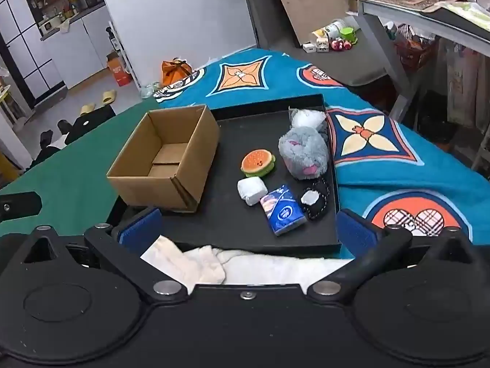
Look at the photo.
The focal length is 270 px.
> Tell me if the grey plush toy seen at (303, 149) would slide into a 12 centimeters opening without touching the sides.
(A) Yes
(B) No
A
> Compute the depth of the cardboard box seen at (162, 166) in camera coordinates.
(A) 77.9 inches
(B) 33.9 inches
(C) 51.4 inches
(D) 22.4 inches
D
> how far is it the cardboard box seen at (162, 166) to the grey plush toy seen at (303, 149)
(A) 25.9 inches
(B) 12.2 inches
B
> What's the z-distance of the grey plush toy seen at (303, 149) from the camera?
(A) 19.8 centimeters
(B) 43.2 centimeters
B
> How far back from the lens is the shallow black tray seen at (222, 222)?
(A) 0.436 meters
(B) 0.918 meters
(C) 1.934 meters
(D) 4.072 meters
A
